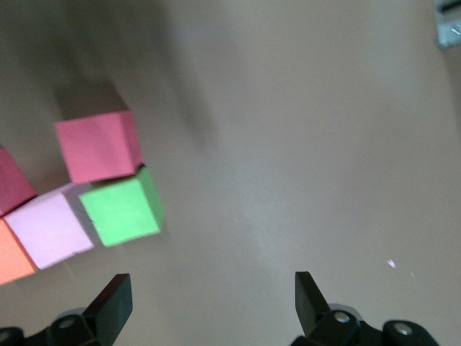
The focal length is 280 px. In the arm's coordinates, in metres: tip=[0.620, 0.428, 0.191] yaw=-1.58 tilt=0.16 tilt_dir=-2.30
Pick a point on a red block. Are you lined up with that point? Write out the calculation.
Red block: at (99, 146)
Going straight down, the gripper lands at: (202, 188)
Offset right in the image ≈ -0.099 m
Offset up in the image ≈ 0.062 m
Image right, in the arm's axes = (cos(yaw), sin(yaw)) = (cos(-1.58), sin(-1.58)) = (-0.009, -1.000)
Image up, in the arm's axes = (-sin(yaw), cos(yaw)) = (1.000, -0.009)
Move = offset right × image right + offset up × image up = -0.099 × (-0.009, -1.000) + 0.062 × (1.000, -0.009) = (0.063, 0.098) m
New position = tip + move = (0.620, 0.428) + (0.063, 0.098) = (0.683, 0.526) m
Length of the move = √(0.063² + 0.098²) = 0.117 m
Lined up (within 0.02 m)? 0.117 ≥ 0.02, so no
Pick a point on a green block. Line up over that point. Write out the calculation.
Green block: at (122, 208)
Going straight down, the gripper lands at: (202, 188)
Offset right in the image ≈ -0.083 m
Offset up in the image ≈ -0.001 m
Image right, in the arm's axes = (cos(yaw), sin(yaw)) = (cos(-1.58), sin(-1.58)) = (-0.009, -1.000)
Image up, in the arm's axes = (-sin(yaw), cos(yaw)) = (1.000, -0.009)
Move = offset right × image right + offset up × image up = -0.083 × (-0.009, -1.000) + (-0.001) × (1.000, -0.009) = (0.000, 0.083) m
New position = tip + move = (0.620, 0.428) + (0.000, 0.083) = (0.620, 0.511) m
Length of the move = √(0.000² + 0.083²) = 0.083 m
Lined up already (within 0.02 m)? 0.083 ≥ 0.02, so no
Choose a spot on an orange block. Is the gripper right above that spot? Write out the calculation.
Orange block: at (11, 254)
Going straight down, the gripper lands at: (202, 188)
Offset right in the image ≈ -0.194 m
Offset up in the image ≈ -0.043 m
Image right, in the arm's axes = (cos(yaw), sin(yaw)) = (cos(-1.58), sin(-1.58)) = (-0.009, -1.000)
Image up, in the arm's axes = (-sin(yaw), cos(yaw)) = (1.000, -0.009)
Move = offset right × image right + offset up × image up = -0.194 × (-0.009, -1.000) + (-0.043) × (1.000, -0.009) = (-0.041, 0.194) m
New position = tip + move = (0.620, 0.428) + (-0.041, 0.194) = (0.579, 0.622) m
Length of the move = √((-0.041)² + 0.194²) = 0.198 m
Lined up (within 0.02 m)? 0.198 ≥ 0.02, so no
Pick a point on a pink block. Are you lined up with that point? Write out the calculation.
Pink block: at (50, 230)
Going straight down, the gripper lands at: (202, 188)
Offset right in the image ≈ -0.155 m
Offset up in the image ≈ -0.020 m
Image right, in the arm's axes = (cos(yaw), sin(yaw)) = (cos(-1.58), sin(-1.58)) = (-0.009, -1.000)
Image up, in the arm's axes = (-sin(yaw), cos(yaw)) = (1.000, -0.009)
Move = offset right × image right + offset up × image up = -0.155 × (-0.009, -1.000) + (-0.020) × (1.000, -0.009) = (-0.019, 0.155) m
New position = tip + move = (0.620, 0.428) + (-0.019, 0.155) = (0.601, 0.583) m
Length of the move = √((-0.019)² + 0.155²) = 0.156 m
Lined up (within 0.02 m)? 0.156 ≥ 0.02, so no
